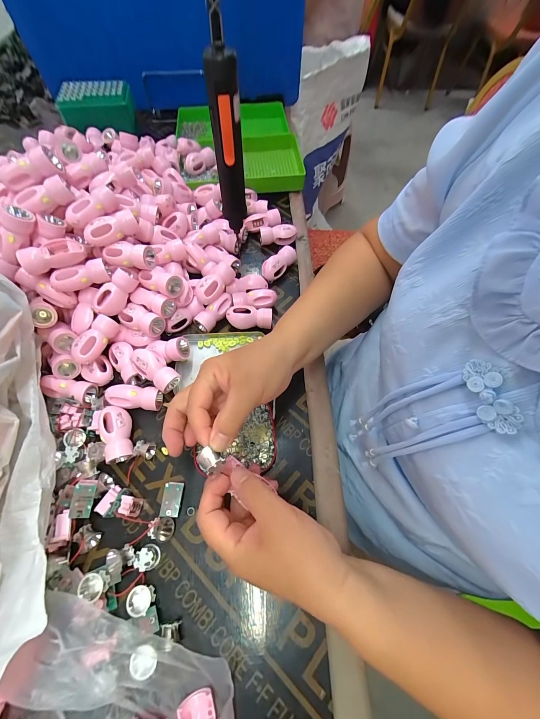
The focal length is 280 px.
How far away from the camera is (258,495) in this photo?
23.4cm

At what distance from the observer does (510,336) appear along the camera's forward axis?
0.591ft

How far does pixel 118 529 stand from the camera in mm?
311

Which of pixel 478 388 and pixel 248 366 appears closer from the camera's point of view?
pixel 478 388

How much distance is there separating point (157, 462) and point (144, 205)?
1.190 ft

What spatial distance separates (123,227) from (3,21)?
3.666 ft

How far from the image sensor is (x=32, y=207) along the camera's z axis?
33.6cm

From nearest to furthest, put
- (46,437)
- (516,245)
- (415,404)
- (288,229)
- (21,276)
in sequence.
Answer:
1. (516,245)
2. (415,404)
3. (46,437)
4. (21,276)
5. (288,229)

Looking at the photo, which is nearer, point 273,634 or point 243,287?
point 273,634

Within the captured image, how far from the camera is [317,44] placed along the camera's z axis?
951mm

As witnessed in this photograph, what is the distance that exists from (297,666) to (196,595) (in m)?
0.11

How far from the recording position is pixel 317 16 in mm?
884

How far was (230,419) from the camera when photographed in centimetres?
24.4

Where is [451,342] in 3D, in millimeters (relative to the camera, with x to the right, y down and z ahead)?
(134, -13, 208)

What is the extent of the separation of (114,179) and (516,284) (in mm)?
481

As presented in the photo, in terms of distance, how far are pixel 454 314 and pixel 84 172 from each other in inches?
19.28

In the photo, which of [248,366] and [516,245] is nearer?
[516,245]

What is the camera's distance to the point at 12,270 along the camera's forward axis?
0.34m

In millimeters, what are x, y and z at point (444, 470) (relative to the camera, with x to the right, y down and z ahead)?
(124, 79, 199)

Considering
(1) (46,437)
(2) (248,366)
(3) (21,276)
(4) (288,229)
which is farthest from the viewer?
(4) (288,229)

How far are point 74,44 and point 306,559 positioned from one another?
1.00 m

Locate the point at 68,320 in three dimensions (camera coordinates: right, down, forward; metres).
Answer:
(-0.292, -0.057, 0.407)

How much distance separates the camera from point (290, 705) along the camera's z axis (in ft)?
0.82
